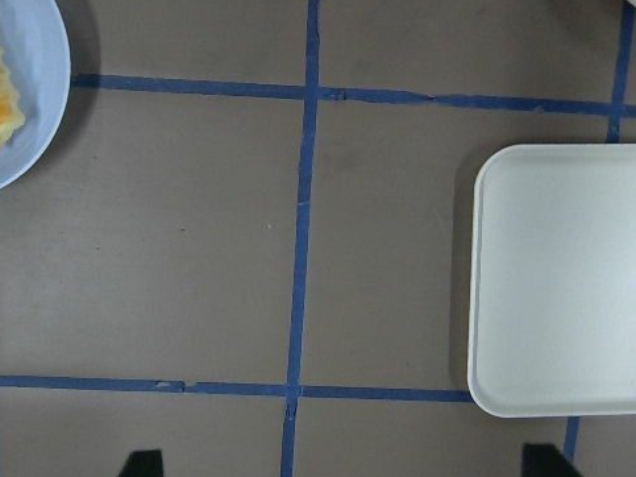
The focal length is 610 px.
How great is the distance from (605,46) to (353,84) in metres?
0.194

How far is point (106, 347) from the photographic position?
484 mm

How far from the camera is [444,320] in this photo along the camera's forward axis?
0.498m

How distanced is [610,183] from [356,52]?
225 millimetres

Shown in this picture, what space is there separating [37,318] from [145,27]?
0.792 ft

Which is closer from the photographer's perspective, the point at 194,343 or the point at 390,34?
the point at 390,34

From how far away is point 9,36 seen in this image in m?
0.442

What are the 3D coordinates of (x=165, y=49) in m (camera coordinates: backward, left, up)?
(-0.450, 0.114, 0.141)

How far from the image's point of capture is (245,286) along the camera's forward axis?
1.584 feet

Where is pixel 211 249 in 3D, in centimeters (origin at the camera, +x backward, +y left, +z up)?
(-47.6, 8.4, -0.9)

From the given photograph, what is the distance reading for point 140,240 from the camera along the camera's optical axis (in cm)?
47.1

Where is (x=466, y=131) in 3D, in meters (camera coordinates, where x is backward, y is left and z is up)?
(-0.473, -0.115, 0.083)

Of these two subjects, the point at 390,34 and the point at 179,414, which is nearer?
the point at 390,34

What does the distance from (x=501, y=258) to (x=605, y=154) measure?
11.3 centimetres

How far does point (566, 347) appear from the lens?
1.659 feet

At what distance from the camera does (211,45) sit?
0.451 meters

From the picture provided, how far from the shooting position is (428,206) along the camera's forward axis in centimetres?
48.1

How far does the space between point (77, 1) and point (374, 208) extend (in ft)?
0.887

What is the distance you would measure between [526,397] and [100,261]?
36.3 centimetres

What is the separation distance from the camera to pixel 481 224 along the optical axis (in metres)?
0.483
